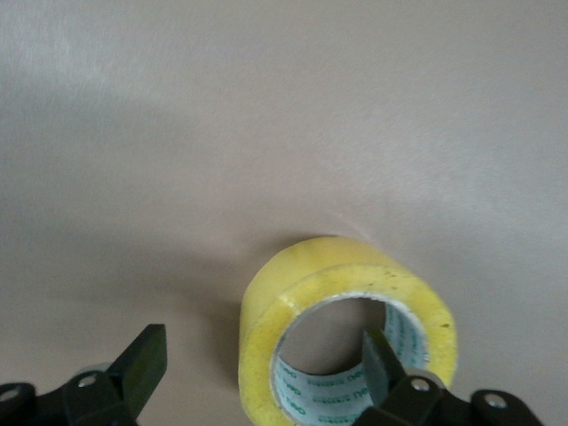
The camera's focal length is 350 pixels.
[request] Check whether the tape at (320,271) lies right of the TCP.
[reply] yep
